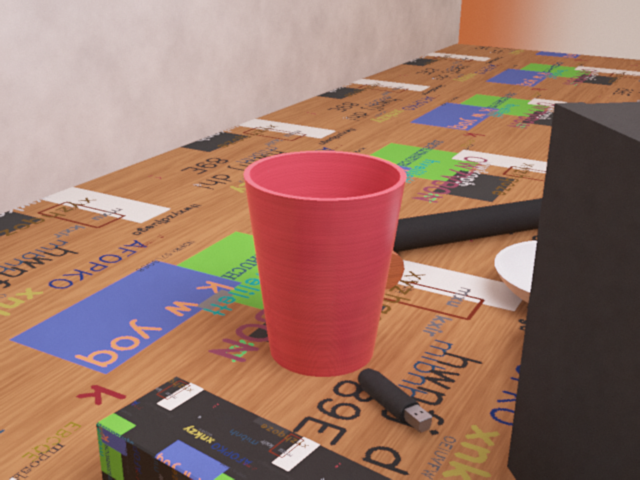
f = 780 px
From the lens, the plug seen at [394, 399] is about 38.8 cm away.
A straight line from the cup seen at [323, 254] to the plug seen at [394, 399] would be 8.1 cm long.
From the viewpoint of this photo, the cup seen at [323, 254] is 38.8 cm away.
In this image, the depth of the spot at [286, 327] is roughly 41.7 cm.
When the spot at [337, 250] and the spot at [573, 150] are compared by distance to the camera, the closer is the spot at [573, 150].
